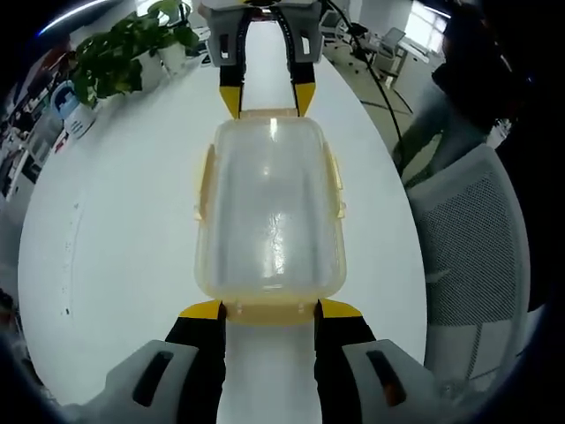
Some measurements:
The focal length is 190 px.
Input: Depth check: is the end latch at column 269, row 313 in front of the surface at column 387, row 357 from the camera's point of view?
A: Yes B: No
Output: B
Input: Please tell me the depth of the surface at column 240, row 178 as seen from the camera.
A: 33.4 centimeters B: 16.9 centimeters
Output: B
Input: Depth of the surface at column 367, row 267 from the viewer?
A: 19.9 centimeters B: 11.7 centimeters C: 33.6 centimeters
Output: A
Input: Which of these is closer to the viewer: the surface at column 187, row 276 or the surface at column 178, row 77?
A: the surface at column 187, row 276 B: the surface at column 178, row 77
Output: A
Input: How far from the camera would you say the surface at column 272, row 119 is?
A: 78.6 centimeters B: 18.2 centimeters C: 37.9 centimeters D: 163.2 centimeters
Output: B
